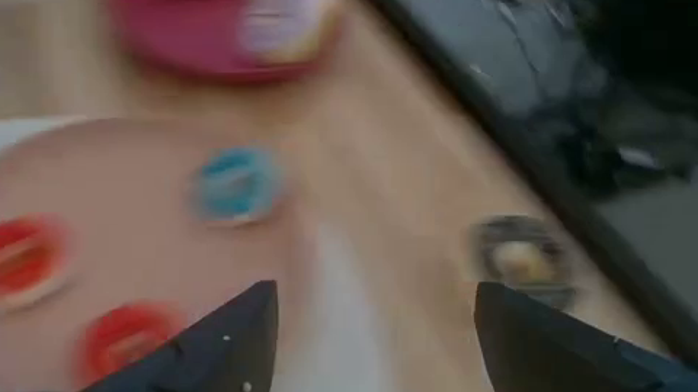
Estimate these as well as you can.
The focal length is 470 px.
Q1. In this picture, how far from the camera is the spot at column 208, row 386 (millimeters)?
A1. 60

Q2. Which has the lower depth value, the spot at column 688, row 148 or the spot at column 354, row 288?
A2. spot at column 354, row 288

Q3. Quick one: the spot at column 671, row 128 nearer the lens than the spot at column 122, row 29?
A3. No.

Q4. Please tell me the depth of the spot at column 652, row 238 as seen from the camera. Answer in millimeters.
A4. 1434

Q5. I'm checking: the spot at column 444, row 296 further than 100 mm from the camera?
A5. Yes.

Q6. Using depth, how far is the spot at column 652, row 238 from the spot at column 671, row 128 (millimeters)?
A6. 475

